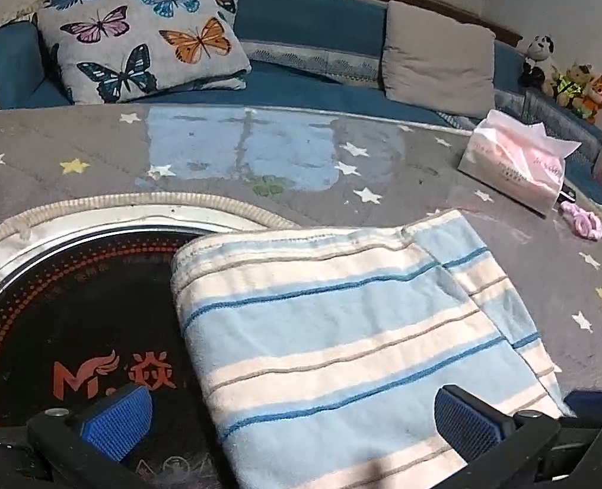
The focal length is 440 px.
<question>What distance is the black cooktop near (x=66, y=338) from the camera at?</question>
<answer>20.8 centimetres from the camera.</answer>
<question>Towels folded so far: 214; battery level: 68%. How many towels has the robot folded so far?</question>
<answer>The robot has folded 214 towels so far.</answer>
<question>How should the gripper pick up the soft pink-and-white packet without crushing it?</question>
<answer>Gently, with a light squeeze on its sides.</answer>
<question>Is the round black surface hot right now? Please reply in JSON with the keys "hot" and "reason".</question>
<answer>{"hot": null, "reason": "The photo can't show the temperature, so I can't tell."}</answer>
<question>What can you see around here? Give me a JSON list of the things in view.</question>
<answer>["striped towel", "round black cooktop", "grey star-patterned table cover", "pink-and-white packet", "butterfly cushion", "plain beige cushion", "blue sofa", "stuffed toys", "gripper fingers"]</answer>
